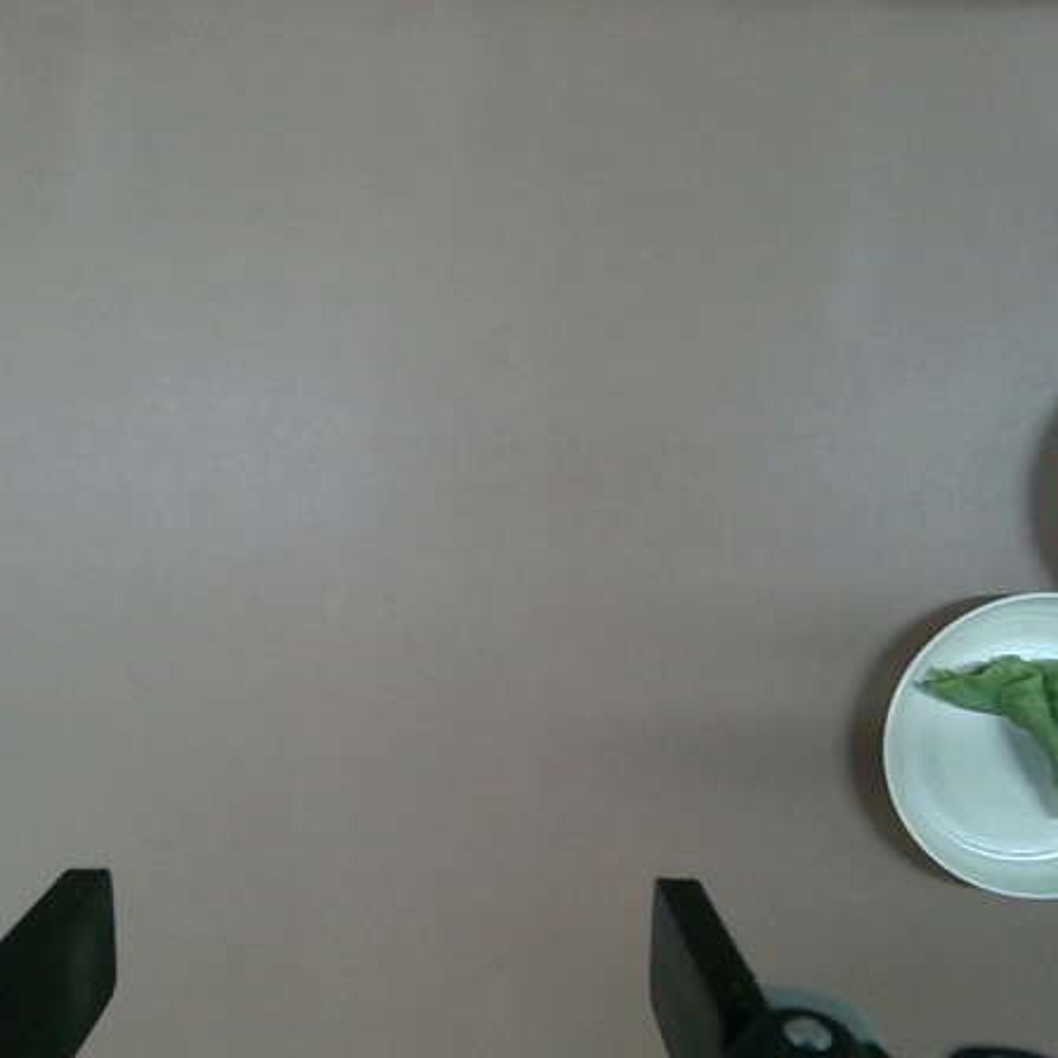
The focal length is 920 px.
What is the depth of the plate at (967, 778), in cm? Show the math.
True size: about 19.7 cm
Opposite edges: (1036, 596), (1036, 896)
Size in pixels = 896 - 596 = 300 px
Distance = focal length * true size / size in pixels = 920 * 19.7 / 300 = 60.4 cm
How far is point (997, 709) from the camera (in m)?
0.591
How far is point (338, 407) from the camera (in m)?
0.627
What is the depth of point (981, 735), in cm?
59.9
